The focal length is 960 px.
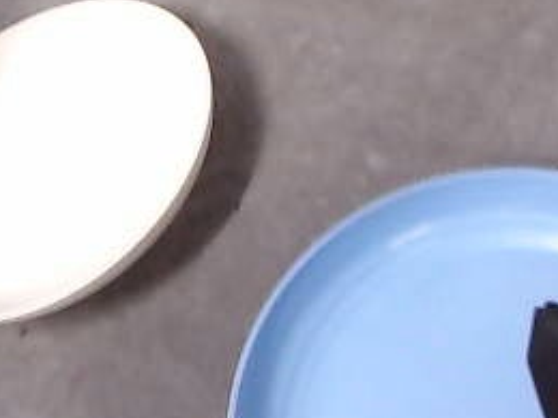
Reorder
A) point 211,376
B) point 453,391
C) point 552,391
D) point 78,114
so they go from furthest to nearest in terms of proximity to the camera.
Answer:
point 78,114 > point 211,376 > point 453,391 > point 552,391

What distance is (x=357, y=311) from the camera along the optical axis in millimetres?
400

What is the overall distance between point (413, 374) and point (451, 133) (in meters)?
0.112

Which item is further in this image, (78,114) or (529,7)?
(78,114)

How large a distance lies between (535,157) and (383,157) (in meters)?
0.064

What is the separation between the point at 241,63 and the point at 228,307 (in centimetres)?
13.5

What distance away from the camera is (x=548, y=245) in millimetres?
390

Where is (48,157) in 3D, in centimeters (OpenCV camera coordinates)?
(-12.1, -2.6, 50.0)

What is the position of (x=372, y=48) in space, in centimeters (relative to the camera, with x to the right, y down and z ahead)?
(4.6, -7.9, 47.4)

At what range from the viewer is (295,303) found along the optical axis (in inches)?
15.66

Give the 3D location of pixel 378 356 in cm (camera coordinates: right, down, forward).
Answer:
(3.8, 5.7, 39.2)

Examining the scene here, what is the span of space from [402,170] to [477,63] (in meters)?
0.063

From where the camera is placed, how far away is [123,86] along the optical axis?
49.9 cm

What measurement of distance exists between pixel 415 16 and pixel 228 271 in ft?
0.509

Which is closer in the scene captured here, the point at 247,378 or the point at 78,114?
the point at 247,378

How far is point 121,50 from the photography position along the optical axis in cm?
50.2

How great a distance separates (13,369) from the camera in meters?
0.456

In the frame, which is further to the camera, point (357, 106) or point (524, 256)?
point (357, 106)

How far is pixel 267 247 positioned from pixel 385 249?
0.196 feet

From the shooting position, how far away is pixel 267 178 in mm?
457

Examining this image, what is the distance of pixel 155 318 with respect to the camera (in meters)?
0.443

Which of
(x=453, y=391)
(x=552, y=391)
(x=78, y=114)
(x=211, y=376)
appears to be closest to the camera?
(x=552, y=391)

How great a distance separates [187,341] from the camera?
1.415ft
